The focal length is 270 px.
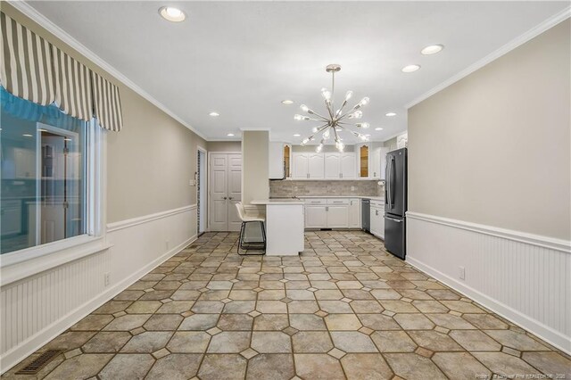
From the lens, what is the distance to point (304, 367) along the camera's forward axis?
1831mm

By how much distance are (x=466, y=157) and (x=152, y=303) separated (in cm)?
370

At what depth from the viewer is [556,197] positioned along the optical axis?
2.07 meters

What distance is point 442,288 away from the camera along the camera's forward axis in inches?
127

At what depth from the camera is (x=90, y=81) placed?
8.46 feet

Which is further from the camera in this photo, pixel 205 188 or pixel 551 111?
pixel 205 188

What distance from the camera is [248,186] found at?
5793 mm

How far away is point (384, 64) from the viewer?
285 centimetres

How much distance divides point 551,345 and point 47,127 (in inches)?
172

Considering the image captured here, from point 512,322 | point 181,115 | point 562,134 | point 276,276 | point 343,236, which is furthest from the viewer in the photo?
point 343,236

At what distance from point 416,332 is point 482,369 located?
1.68 feet

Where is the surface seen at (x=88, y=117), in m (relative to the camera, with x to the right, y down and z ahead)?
(-1.81, -0.67, 2.51)

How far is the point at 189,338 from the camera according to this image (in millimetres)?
2180

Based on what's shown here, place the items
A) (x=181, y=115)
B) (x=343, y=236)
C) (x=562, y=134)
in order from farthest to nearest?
(x=343, y=236) → (x=181, y=115) → (x=562, y=134)

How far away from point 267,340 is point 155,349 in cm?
83

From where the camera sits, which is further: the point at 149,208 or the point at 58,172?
the point at 149,208

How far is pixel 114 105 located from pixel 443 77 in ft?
12.1

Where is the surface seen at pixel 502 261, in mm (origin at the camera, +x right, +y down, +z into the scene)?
(2018, 667, 2543)

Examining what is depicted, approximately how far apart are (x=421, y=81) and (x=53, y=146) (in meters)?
3.88

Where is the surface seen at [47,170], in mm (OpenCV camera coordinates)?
(-2008, -162, 2312)

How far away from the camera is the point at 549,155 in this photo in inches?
83.7

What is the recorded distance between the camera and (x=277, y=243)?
189 inches

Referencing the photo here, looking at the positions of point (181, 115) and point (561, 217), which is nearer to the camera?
point (561, 217)
